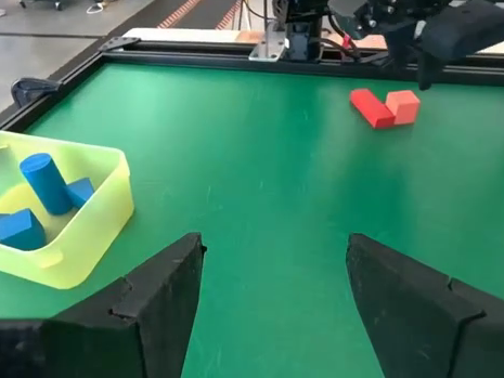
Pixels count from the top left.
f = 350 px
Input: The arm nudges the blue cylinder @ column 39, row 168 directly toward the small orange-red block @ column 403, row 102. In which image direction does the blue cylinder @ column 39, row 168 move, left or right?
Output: right
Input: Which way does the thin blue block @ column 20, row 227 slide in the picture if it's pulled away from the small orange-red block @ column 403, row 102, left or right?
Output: left
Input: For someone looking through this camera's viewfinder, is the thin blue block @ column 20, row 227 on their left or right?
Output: left
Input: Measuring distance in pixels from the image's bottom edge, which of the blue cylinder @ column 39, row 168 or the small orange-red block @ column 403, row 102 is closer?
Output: the blue cylinder
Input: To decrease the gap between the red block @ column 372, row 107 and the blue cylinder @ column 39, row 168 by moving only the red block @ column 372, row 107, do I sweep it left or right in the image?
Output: left
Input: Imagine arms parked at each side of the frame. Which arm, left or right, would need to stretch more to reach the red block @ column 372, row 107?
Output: left
